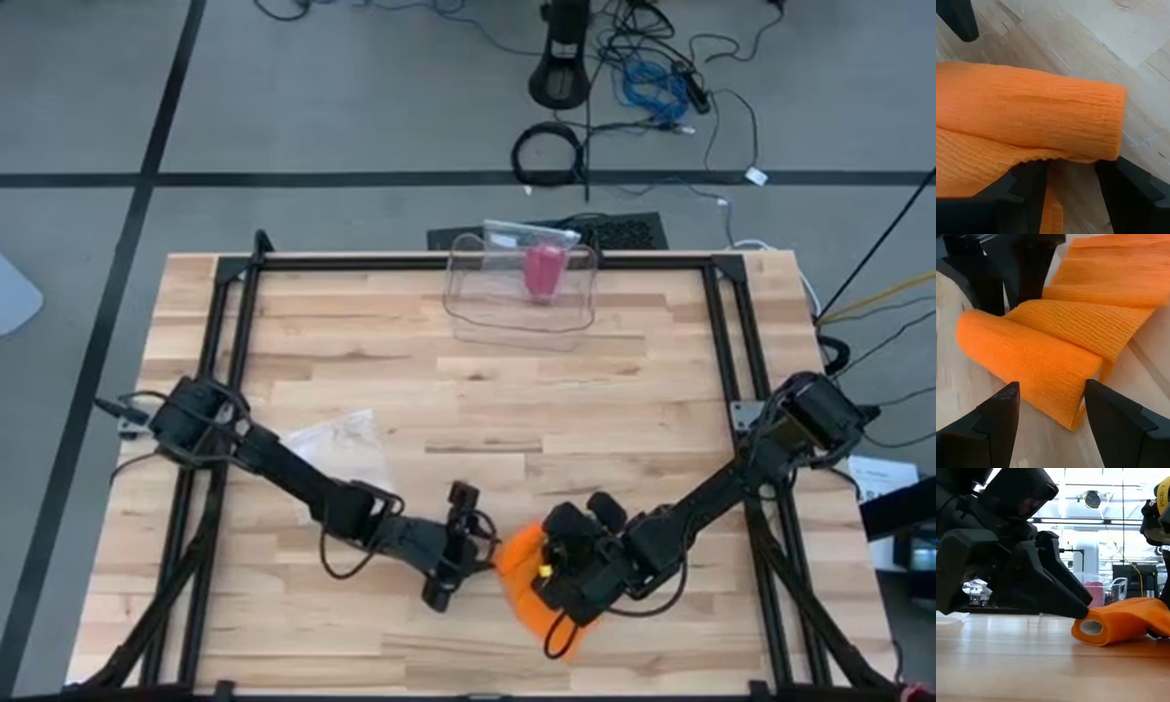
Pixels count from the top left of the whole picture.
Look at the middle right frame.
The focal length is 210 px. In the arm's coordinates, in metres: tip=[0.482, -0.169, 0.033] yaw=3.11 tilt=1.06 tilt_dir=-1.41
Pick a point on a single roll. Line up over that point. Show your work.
Single roll: pixel (1028, 366)
Going straight down, the gripper lands at: (1057, 393)
Offset right in the picture ≈ -0.016 m
Offset up in the picture ≈ 0.018 m
Picture right, in the arm's axes = (cos(yaw), sin(yaw)) = (cos(3.11), sin(3.11)) = (-1.000, 0.032)
Picture up, in the arm's axes = (-sin(yaw), cos(yaw)) = (-0.032, -1.000)
Move = offset right × picture right + offset up × picture up = -0.016 × (-1.000, 0.032) + 0.018 × (-0.032, -1.000) = (0.015, -0.019) m
New position = tip + move = (0.482, -0.169) + (0.015, -0.019) = (0.497, -0.188) m
Distance to move = √(0.015² + (-0.019)²) = 0.024 m
Lined up to begin with (within 0.02 m)? 0.024 ≥ 0.02, so no
